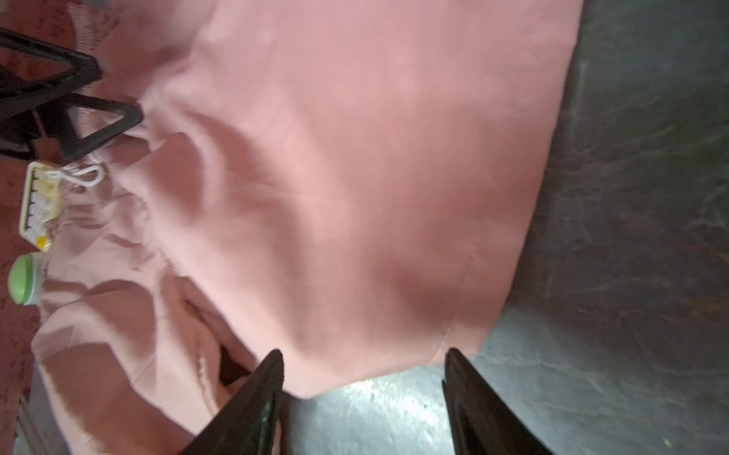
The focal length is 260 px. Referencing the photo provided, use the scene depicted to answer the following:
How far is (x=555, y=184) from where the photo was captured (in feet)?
0.384

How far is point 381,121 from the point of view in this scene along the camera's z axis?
0.150 meters

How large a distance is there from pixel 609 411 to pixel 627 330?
0.106 ft

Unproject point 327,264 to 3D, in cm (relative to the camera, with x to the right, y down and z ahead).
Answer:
(-1.8, 2.3, 14.1)

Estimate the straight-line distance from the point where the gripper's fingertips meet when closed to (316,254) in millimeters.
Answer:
63

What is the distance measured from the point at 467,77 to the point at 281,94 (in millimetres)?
124

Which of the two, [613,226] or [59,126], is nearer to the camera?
[613,226]

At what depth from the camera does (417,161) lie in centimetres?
14.2

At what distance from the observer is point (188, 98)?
0.235 metres

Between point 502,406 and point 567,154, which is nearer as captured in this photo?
point 502,406

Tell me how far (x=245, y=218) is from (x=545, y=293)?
15.8cm

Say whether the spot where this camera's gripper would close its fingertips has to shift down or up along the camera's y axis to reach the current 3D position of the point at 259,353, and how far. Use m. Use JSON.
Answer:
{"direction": "down", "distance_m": 0.020}

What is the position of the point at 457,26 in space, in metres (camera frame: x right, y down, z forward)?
(0.052, -0.099, 0.138)

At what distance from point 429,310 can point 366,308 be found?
0.032m

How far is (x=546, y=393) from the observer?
0.377 ft

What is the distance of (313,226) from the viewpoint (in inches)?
5.73

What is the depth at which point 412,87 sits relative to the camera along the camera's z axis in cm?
14.6

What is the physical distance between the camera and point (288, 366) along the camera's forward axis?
0.449 feet

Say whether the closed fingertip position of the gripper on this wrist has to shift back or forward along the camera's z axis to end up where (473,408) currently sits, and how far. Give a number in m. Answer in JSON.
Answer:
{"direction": "back", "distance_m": 0.023}

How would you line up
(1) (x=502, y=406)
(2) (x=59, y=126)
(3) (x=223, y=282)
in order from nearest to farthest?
(1) (x=502, y=406) < (3) (x=223, y=282) < (2) (x=59, y=126)

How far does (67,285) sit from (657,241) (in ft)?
1.518

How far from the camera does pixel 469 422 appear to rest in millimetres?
78

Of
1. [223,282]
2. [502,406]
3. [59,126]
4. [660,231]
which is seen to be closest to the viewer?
[502,406]

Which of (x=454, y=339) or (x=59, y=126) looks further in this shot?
(x=59, y=126)

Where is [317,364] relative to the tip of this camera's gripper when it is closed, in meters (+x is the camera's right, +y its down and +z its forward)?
(-0.021, 0.019, 0.038)

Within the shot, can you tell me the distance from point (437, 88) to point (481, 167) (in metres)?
0.048

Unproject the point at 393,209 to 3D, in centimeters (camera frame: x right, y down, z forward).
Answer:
(1.8, -0.6, 14.1)
